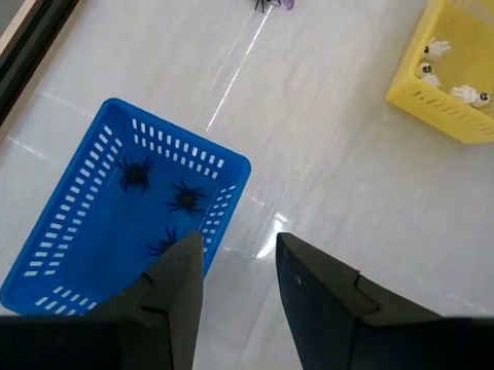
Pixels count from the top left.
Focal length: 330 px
If a spotlight crossed the photo starting at the right edge, would it light the small black spider at 136,171 before or after lighting the centre?
Answer:
after
Would the left arm have the shorter reach to the blue basket at 85,256, if arms stood at the photo's left and right edges?
Answer:
yes
